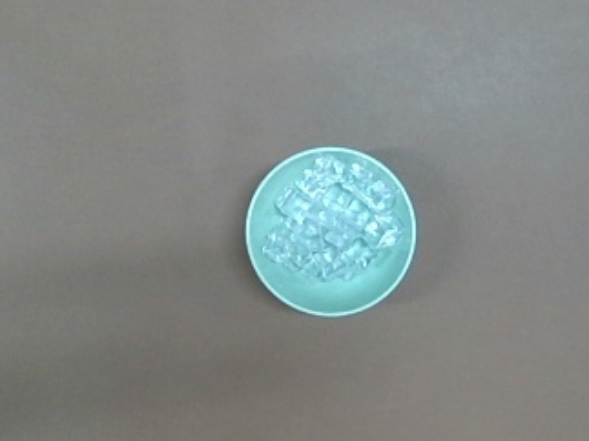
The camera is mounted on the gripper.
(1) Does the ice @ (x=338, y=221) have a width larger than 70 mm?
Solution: yes
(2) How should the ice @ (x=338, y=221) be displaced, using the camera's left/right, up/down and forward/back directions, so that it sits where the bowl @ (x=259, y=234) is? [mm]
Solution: left by 62 mm, down by 11 mm, back by 12 mm
